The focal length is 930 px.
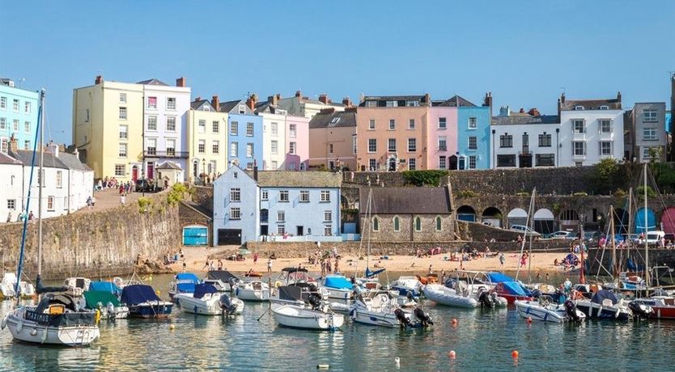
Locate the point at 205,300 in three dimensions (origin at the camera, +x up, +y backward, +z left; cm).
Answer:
(-564, -4588, 651)

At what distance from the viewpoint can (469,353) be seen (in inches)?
1428

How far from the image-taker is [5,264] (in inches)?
2205

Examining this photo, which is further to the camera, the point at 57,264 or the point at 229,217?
the point at 229,217

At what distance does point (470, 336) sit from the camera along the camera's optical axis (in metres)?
40.2

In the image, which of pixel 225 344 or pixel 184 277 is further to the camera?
pixel 184 277

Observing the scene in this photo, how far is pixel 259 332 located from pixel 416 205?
36.8 metres

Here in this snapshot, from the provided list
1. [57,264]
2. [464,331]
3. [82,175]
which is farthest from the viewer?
[82,175]

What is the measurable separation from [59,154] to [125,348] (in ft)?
120

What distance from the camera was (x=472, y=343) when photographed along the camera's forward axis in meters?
38.5

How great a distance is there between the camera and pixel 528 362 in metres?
34.8

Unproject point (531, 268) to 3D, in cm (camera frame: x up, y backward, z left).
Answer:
(-595, -6688, -1391)

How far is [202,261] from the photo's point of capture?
69250 mm

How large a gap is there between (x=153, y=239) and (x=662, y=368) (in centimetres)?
4438

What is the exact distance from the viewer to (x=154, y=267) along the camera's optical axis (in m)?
65.9

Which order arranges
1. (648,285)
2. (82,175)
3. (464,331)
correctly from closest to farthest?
(464,331), (648,285), (82,175)

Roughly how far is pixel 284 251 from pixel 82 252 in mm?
17112

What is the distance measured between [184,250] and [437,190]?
70.0 feet

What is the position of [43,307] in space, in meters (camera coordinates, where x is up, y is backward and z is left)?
(-4.68, -35.81, 11.31)

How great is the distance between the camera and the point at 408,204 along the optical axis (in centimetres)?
7606

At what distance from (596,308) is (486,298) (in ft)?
21.3

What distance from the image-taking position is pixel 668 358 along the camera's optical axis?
35.5 meters

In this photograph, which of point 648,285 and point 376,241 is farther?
point 376,241
